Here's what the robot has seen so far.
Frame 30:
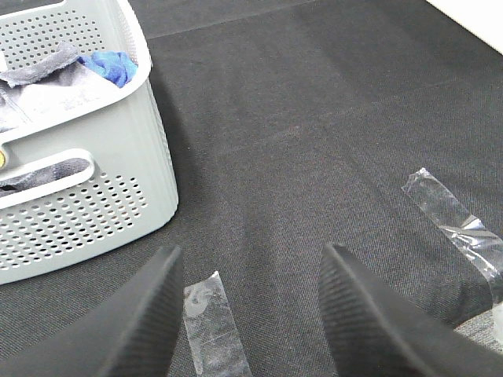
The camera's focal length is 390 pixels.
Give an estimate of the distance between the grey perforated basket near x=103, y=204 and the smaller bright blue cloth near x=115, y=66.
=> about 0.218 m
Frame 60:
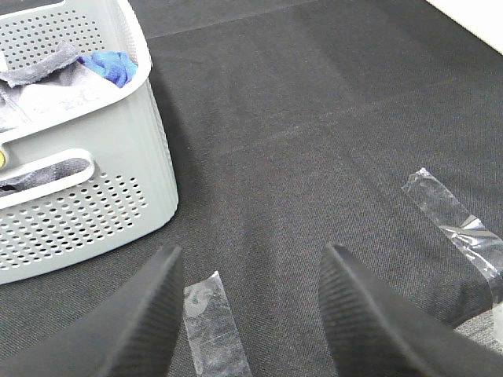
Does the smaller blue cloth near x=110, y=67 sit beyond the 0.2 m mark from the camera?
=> yes
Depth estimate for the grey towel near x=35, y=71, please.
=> about 0.473 m
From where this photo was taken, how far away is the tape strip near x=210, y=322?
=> about 0.373 m
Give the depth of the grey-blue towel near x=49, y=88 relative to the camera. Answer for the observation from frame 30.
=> about 0.464 m
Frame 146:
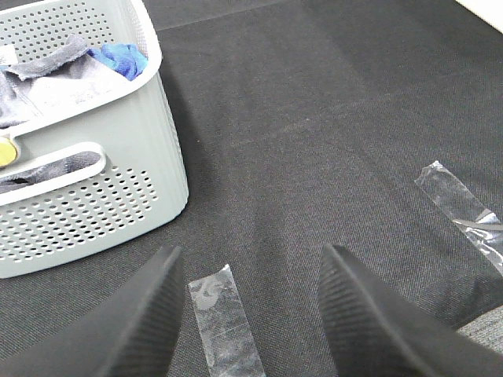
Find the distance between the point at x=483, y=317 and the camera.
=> about 0.365 m
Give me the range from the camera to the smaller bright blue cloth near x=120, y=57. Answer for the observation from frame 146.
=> about 0.505 m
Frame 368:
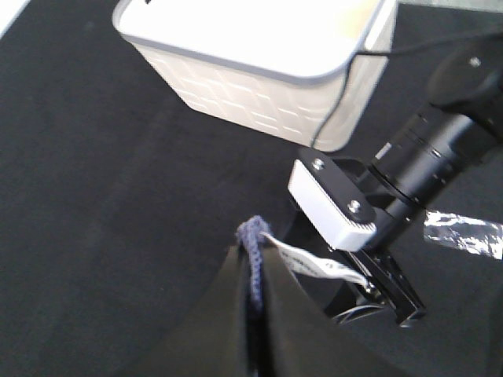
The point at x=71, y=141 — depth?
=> about 0.612 m
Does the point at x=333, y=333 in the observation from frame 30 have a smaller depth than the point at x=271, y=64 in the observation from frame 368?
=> yes
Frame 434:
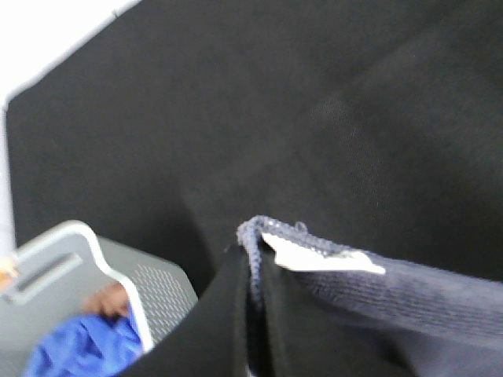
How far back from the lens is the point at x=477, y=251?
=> about 0.413 m
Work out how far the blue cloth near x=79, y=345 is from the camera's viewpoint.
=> about 0.444 m
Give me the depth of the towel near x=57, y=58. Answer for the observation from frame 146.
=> about 0.475 m
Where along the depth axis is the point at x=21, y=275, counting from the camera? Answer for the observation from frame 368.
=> about 0.541 m
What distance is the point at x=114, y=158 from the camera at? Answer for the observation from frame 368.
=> about 0.576 m
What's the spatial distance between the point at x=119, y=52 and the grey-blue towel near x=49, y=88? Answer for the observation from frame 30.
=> about 0.119 m
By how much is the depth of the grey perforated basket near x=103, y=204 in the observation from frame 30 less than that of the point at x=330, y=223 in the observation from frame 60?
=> 0.068 m
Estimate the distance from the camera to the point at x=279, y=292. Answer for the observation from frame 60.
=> about 0.388 m
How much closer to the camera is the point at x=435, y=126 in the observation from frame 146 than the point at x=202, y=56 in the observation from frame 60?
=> 0.156 m
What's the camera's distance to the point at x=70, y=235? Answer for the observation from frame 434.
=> about 0.393 m
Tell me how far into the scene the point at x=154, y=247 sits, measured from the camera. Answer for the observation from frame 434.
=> about 0.581 m
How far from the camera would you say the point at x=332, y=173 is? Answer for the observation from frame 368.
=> about 0.293 m
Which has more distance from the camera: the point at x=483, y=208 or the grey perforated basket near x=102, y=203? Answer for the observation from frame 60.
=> the point at x=483, y=208
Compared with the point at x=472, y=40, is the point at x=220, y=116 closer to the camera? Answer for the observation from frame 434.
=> no
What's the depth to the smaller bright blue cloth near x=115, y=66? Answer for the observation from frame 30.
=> about 0.504 m
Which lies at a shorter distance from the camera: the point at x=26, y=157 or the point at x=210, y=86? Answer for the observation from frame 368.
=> the point at x=210, y=86
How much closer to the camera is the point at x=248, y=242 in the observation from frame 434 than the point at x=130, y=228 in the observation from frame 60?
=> 0.299 m
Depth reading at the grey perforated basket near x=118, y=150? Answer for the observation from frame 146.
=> about 0.330 m
